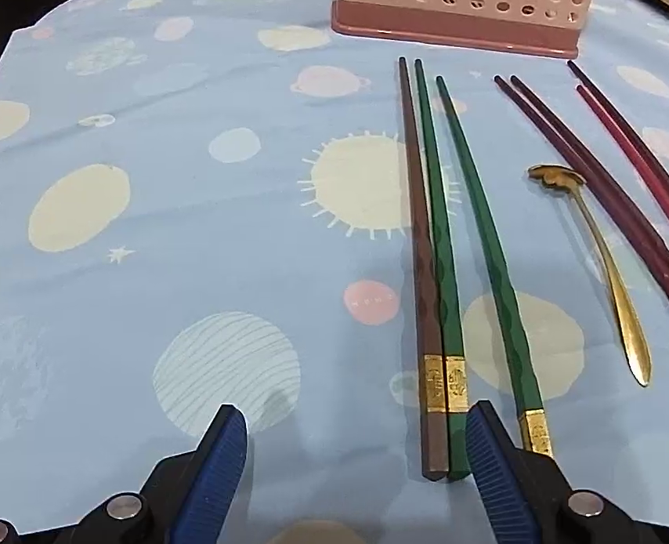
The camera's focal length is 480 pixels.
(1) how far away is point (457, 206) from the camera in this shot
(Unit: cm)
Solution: 20.1
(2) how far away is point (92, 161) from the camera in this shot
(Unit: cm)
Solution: 21.5
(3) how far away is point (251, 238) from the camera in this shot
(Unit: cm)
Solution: 18.7
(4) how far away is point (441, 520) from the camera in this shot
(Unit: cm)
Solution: 12.5
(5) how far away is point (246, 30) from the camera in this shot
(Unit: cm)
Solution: 29.7
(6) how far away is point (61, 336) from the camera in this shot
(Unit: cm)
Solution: 15.7
